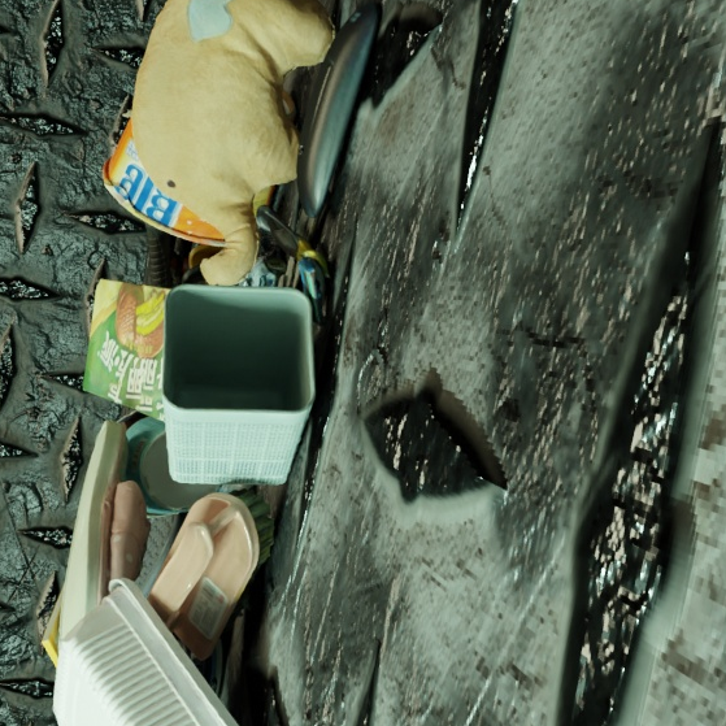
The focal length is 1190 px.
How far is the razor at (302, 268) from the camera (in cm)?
78.4
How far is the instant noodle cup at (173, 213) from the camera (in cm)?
99.6
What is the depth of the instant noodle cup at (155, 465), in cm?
110.7
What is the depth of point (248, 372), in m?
0.708
